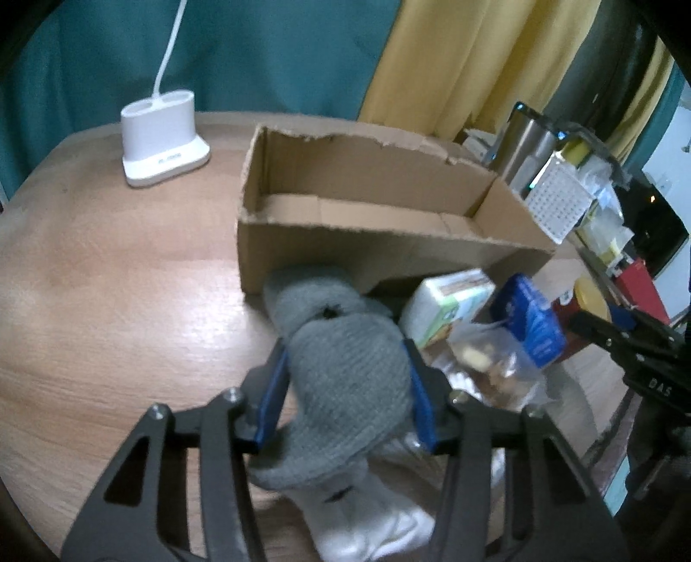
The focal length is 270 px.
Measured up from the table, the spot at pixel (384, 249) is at 54 millimeters.
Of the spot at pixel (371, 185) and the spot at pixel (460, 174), the spot at pixel (371, 185) is lower.
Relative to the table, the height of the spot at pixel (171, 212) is 0 millimeters.
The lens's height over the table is 147 millimeters.
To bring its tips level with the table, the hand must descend 26 millimeters.
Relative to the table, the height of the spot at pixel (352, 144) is 63 millimeters.
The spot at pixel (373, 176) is 34 millimeters above the table.
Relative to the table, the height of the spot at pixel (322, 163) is 40 millimeters.
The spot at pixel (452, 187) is 37 millimeters above the table.
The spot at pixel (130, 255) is 0 millimeters above the table.
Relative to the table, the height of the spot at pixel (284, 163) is 36 millimeters.
